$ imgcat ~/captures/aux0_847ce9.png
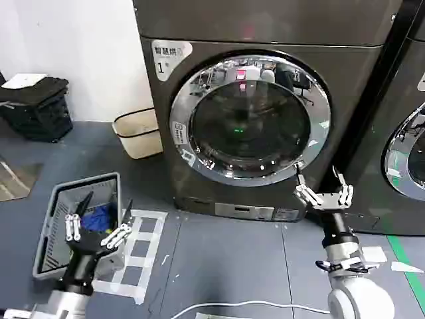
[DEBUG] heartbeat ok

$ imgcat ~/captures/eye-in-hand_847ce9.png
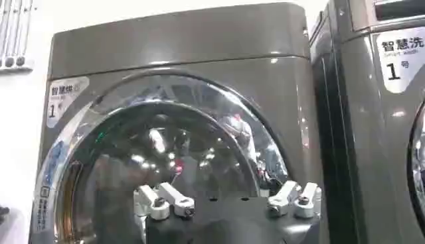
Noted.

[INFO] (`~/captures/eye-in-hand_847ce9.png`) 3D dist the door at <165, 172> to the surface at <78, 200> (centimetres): 21.5
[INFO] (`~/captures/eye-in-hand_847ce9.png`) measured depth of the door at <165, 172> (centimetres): 49.8
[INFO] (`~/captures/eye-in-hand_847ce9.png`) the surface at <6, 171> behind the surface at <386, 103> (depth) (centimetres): 101.7
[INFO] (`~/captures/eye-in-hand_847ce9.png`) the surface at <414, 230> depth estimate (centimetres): 40.8
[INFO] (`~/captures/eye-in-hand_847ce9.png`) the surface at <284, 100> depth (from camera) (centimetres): 47.6
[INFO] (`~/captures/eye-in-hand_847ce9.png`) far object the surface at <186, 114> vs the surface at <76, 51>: surface at <76, 51>
